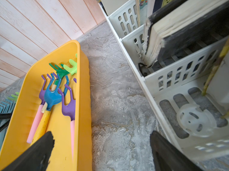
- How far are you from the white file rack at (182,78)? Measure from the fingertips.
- 14.7 centimeters.
